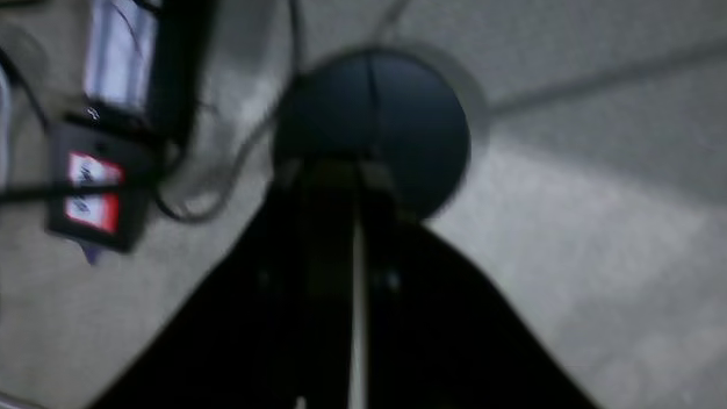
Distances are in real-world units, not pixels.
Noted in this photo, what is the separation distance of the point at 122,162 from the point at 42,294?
109 millimetres

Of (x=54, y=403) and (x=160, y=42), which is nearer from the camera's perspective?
(x=160, y=42)

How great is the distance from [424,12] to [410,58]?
1.9 centimetres

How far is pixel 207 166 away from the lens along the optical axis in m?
0.301

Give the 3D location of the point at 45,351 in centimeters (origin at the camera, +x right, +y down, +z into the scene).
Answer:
(-17.8, 8.2, 34.5)

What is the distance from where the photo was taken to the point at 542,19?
0.898 feet

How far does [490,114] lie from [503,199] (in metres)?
0.041

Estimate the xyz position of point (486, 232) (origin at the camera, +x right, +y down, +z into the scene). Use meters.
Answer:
(0.059, 0.014, 0.308)

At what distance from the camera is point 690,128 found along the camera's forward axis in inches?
11.40

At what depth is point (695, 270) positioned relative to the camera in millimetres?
314

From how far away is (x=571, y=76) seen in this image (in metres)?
0.282

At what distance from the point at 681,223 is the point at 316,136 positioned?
17.6 cm

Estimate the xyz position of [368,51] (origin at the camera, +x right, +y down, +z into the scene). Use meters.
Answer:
(0.002, -0.064, 0.280)

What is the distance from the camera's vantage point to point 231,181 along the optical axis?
30.5 centimetres

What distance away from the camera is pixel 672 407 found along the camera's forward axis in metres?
0.343

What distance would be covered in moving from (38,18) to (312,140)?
0.128m

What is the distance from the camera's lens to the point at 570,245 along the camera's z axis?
1.016 feet

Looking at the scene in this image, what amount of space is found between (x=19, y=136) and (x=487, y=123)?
217 millimetres

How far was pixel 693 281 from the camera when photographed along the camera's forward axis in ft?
1.037
